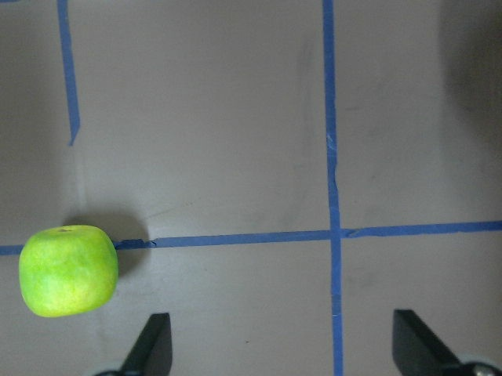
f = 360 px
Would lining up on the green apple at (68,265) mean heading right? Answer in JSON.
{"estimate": false}

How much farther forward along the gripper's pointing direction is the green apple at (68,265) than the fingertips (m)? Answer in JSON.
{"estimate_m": 0.135}

